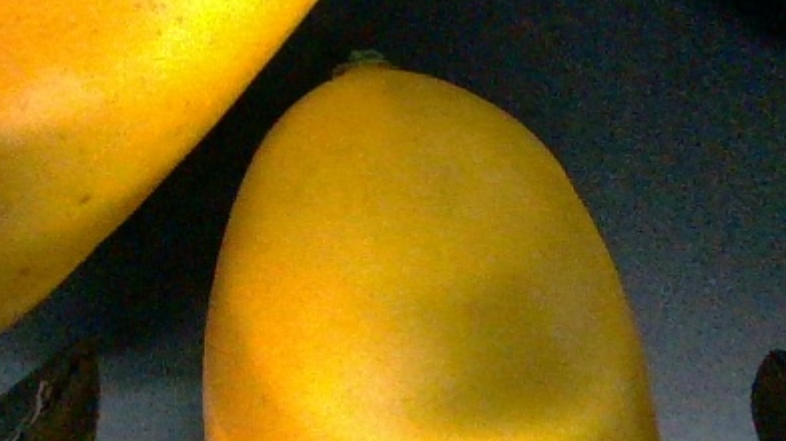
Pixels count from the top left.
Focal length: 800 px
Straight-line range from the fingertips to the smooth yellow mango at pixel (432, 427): 20 mm.
